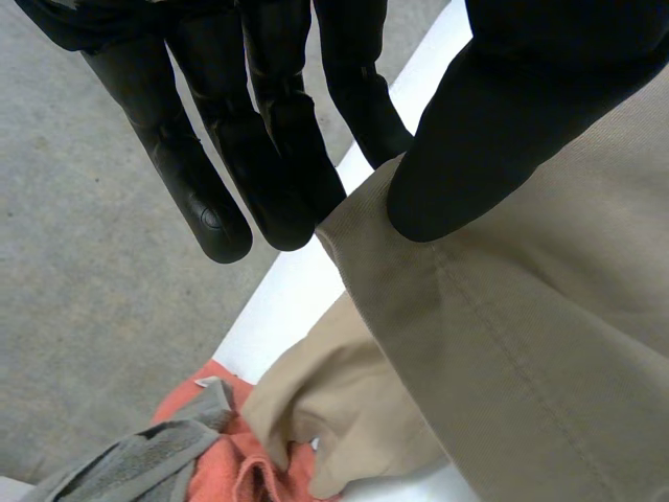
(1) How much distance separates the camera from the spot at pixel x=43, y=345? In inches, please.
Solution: It's roughly 24.3in from the lens.
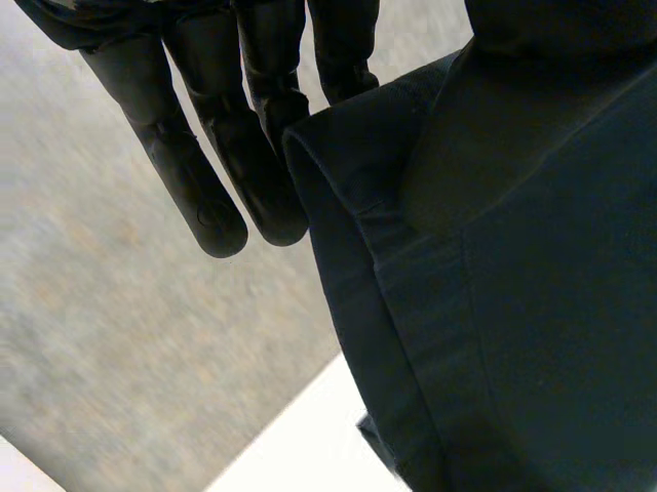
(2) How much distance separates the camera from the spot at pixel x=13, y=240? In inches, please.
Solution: It's roughly 23.5in from the lens.
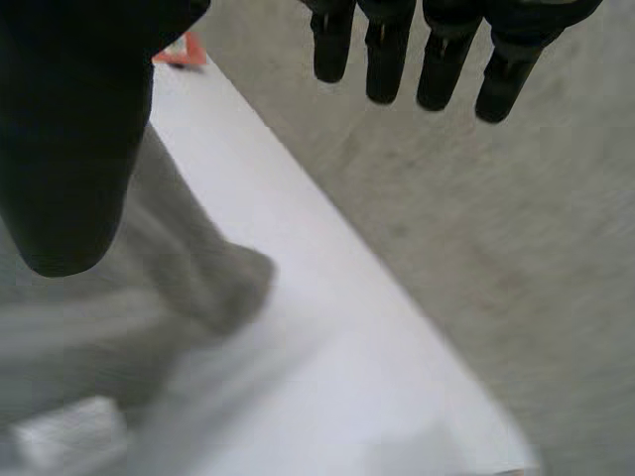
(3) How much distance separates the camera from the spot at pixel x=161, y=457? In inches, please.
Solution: It's roughly 11.0in from the lens.
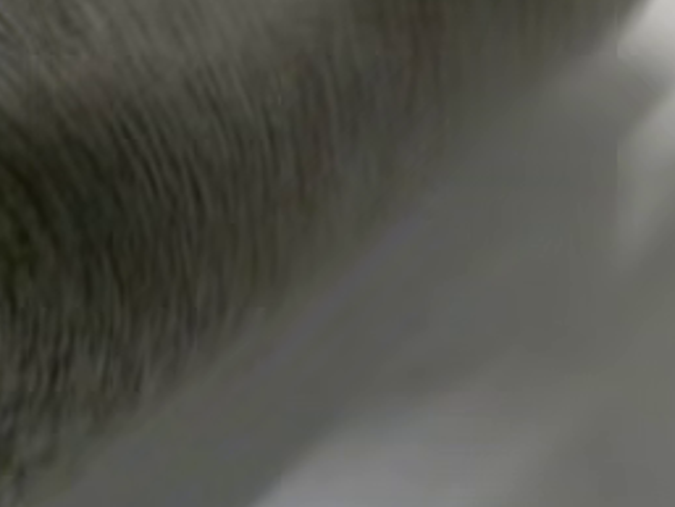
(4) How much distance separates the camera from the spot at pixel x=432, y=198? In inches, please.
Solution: It's roughly 8.3in from the lens.
